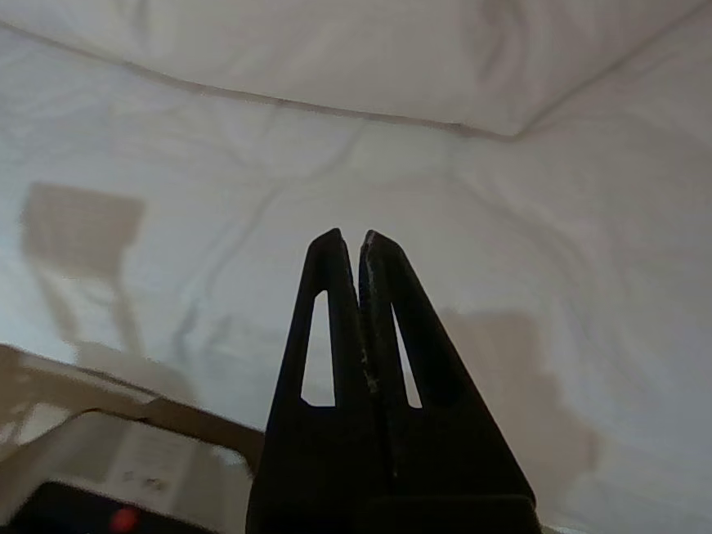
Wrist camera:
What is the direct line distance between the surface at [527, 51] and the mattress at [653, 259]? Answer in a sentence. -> Between the surface at [527, 51] and the mattress at [653, 259], the distance is 8.1 in.
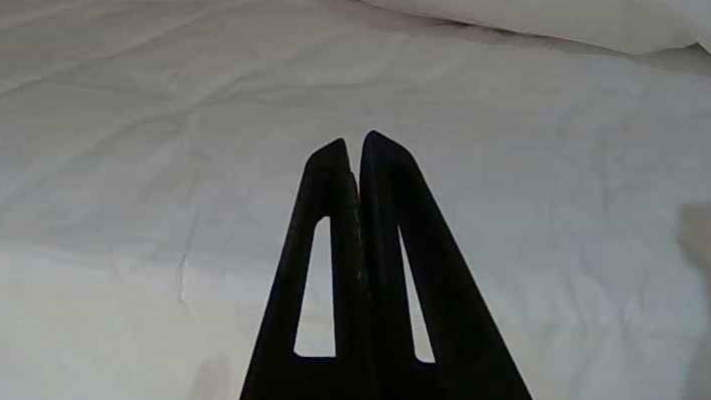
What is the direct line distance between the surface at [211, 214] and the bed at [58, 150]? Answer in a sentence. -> Between the surface at [211, 214] and the bed at [58, 150], the distance is 5.3 in.
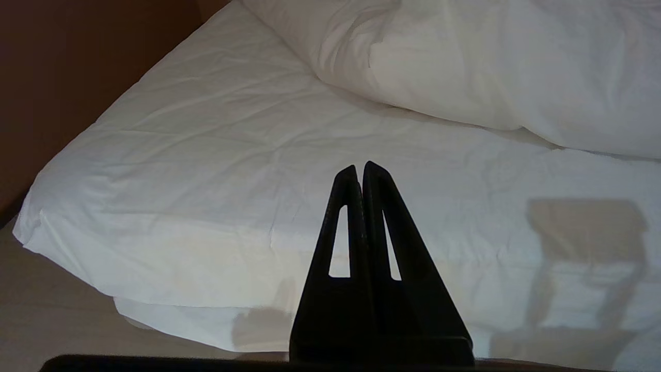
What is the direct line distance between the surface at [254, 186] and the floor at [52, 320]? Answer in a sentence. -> Between the surface at [254, 186] and the floor at [52, 320], the distance is 33.7 in.
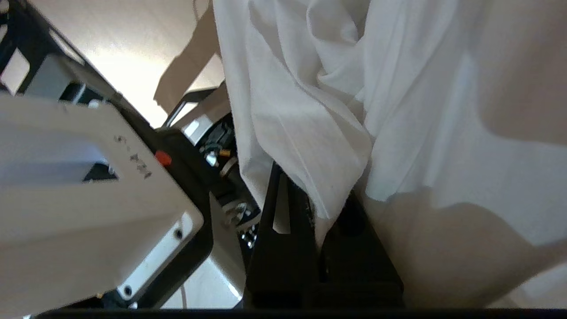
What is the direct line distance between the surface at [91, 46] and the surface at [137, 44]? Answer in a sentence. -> Between the surface at [91, 46] and the surface at [137, 44], the distance is 11.4 in.
